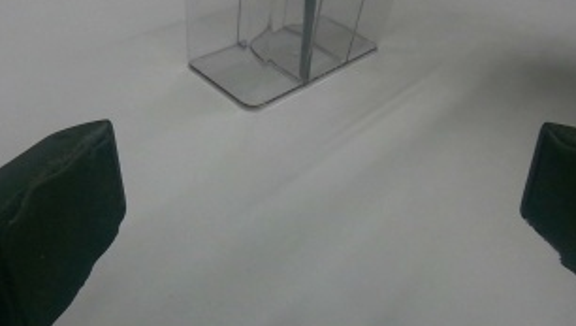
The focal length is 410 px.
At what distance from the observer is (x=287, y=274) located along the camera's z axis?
0.505 ft

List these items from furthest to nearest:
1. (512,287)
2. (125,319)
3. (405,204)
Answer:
(405,204), (512,287), (125,319)

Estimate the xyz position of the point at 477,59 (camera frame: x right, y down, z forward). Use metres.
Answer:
(0.146, -0.080, 0.309)

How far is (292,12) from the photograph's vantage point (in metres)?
0.196

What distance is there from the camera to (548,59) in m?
0.327

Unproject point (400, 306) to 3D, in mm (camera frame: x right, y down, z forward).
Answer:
(41, 52, 150)

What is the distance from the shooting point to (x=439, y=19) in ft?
1.172

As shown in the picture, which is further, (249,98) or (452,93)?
(452,93)

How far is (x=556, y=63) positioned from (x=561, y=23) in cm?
10.1

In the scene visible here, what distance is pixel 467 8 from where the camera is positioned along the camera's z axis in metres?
0.387

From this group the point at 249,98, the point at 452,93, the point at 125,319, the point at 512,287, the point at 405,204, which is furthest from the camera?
the point at 452,93

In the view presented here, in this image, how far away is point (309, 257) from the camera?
0.527ft

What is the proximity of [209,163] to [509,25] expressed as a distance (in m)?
0.325

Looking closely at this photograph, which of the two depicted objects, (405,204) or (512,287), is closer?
(512,287)

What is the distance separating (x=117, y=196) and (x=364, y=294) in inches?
4.05

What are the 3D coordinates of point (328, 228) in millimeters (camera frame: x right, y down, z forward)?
(17, 28, 172)

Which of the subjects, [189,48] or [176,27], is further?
[176,27]

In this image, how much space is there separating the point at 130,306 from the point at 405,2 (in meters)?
0.351

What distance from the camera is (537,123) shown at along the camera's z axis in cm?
25.5

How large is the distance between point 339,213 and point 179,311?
0.077 m

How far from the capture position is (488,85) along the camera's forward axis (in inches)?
11.12

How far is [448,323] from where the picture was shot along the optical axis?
0.148 m

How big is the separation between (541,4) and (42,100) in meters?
0.469
